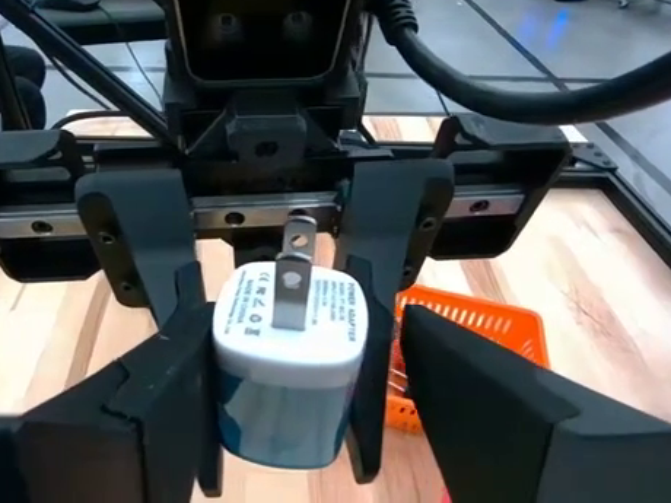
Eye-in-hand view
Q1. With respect to the gripper, is the orange basket near (509, 325) located on the left or on the right?
A1. Going by the photo, right.

Q2. How much more forward travel do the fingers need to be level with the orange basket near (509, 325)?
A2. 9.5 in or so.

